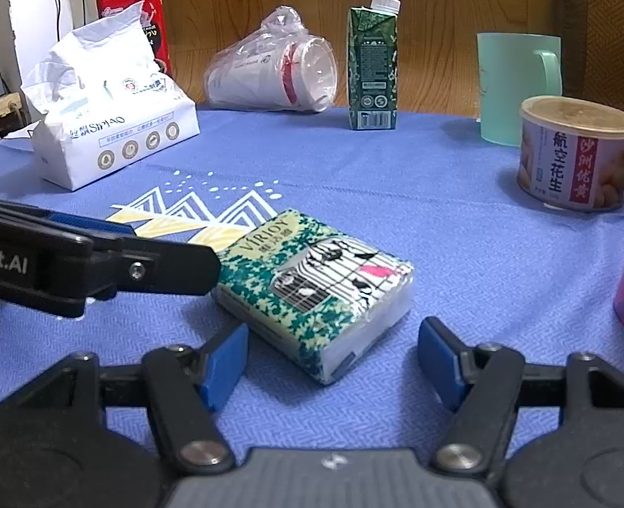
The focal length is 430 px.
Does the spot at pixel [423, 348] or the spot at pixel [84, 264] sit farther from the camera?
The spot at pixel [423, 348].

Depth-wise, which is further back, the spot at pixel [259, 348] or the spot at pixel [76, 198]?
The spot at pixel [76, 198].

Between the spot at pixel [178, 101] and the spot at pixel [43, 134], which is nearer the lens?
The spot at pixel [43, 134].

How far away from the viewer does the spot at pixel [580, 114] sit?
23.2 cm.

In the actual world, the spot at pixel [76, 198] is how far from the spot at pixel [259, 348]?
24.1 cm.

